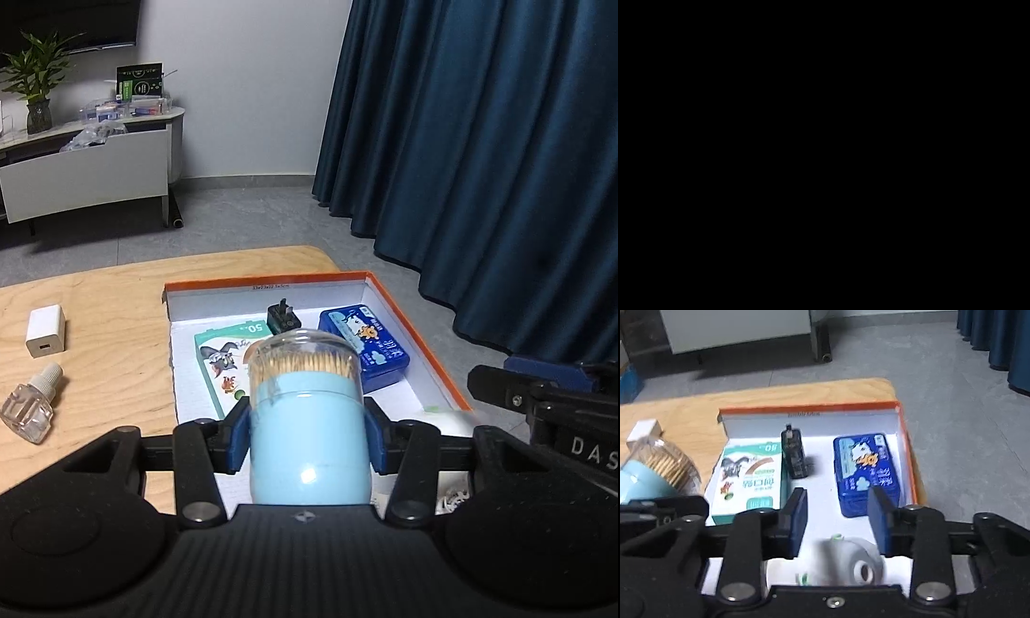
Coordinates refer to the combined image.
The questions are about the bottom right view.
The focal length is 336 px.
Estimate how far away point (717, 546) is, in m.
0.087
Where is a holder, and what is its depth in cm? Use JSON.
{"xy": [649, 472], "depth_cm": 15.8}
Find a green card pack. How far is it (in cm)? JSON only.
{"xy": [751, 481], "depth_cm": 32.0}
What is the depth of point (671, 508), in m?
0.152
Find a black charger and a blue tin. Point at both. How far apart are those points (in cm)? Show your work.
Black charger: pixel (796, 454), depth ≈ 34.1 cm
Blue tin: pixel (865, 472), depth ≈ 31.5 cm
Difference in the image plane ≈ 7.0 cm
Depth difference = 34.1 − 31.5 = 2.6 cm
Straight-line distance = √(difference in the image plane² + depth difference²) = √(7.0² + 2.6²) = 7.5 cm
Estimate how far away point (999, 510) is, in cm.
73.0
